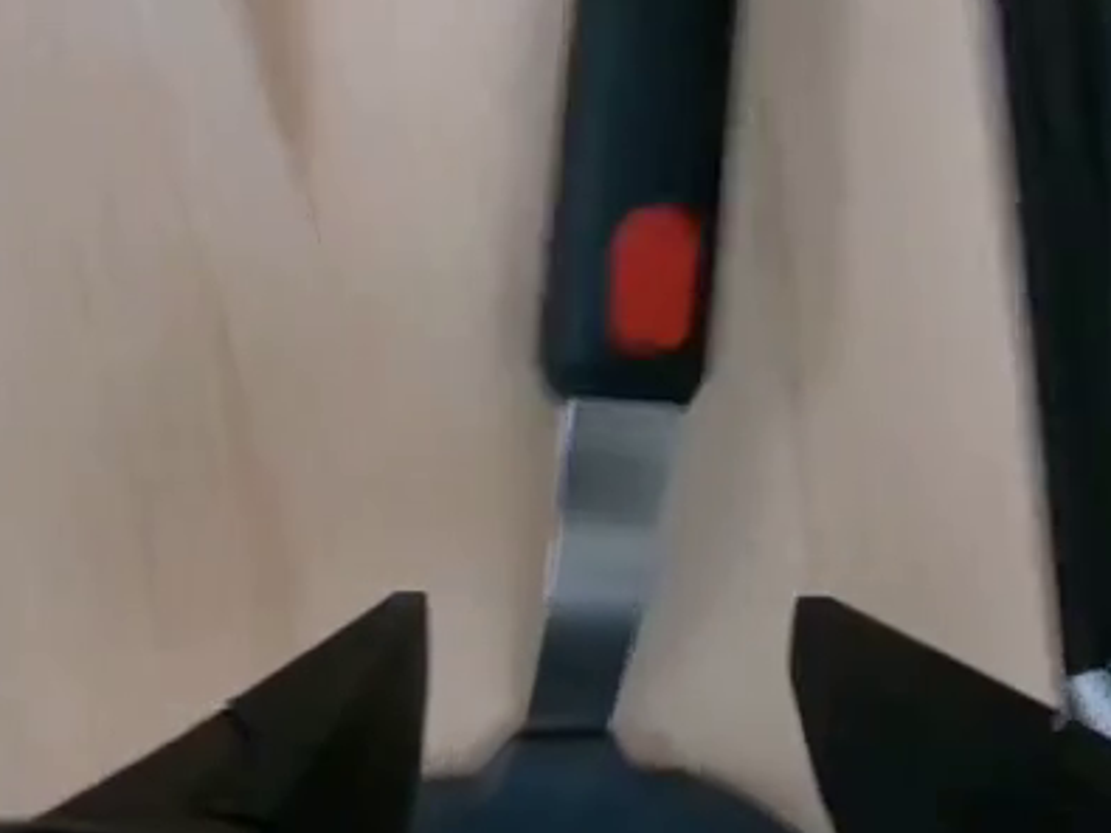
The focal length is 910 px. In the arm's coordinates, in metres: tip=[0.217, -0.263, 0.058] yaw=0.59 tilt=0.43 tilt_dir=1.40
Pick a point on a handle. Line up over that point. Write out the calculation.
Handle: pixel (637, 220)
Going straight down, the gripper lands at: (499, 592)
Offset right in the picture ≈ 0.015 m
Offset up in the picture ≈ 0.058 m
Picture right, in the arm's axes = (cos(yaw), sin(yaw)) = (cos(0.59), sin(0.59)) = (0.831, 0.556)
Picture up, in the arm's axes = (-sin(yaw), cos(yaw)) = (-0.556, 0.831)
Move = offset right × picture right + offset up × picture up = 0.015 × (0.831, 0.556) + 0.058 × (-0.556, 0.831) = (-0.020, 0.057) m
New position = tip + move = (0.217, -0.263) + (-0.020, 0.057) = (0.197, -0.206) m
Length of the move = √((-0.020)² + 0.057²) = 0.060 m
Lined up before the move (within 0.02 m)? 0.060 ≥ 0.02, so no
